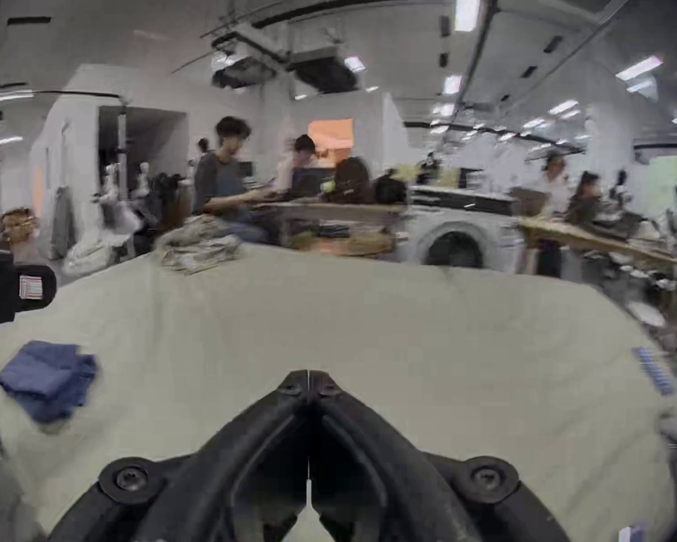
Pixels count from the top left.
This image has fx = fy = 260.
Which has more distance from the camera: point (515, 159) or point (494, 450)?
My answer is point (515, 159).
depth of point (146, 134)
About 3.96m from the camera.
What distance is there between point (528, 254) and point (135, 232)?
About 3.54m.
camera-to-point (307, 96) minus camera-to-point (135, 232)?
Point (307, 96) sits 3.25m further back.
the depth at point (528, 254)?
Around 1.19m.
